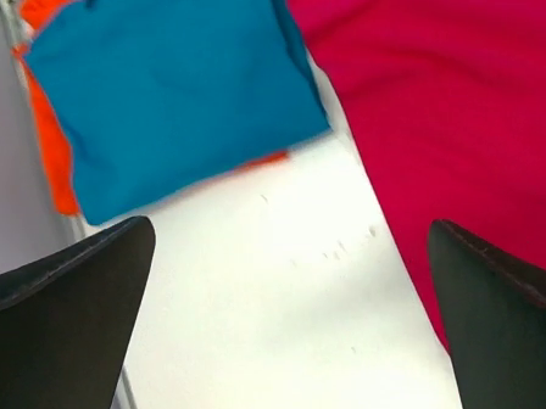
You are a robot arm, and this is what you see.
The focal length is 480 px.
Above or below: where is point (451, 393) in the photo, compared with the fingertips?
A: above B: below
B
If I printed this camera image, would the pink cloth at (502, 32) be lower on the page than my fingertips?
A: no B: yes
A
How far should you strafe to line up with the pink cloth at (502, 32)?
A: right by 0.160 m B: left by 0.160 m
A
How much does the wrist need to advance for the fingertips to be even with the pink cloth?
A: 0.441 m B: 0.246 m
B
